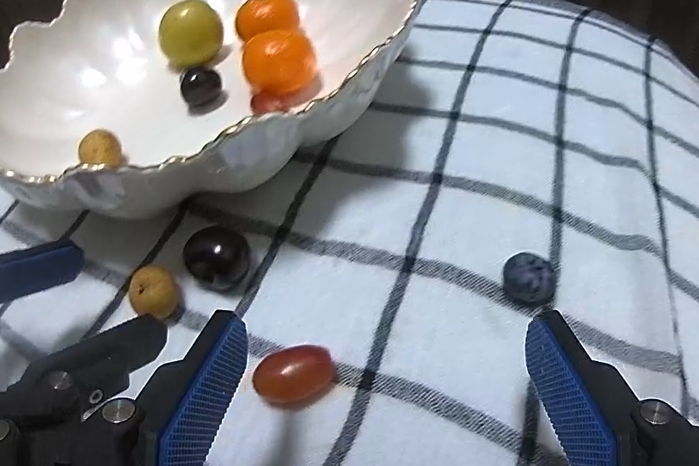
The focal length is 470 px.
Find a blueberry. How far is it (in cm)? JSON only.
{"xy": [529, 280], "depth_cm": 16.9}
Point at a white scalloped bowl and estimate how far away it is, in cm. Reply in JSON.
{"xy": [85, 70], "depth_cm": 29.4}
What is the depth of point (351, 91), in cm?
19.2
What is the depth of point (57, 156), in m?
0.24
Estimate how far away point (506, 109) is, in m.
0.27
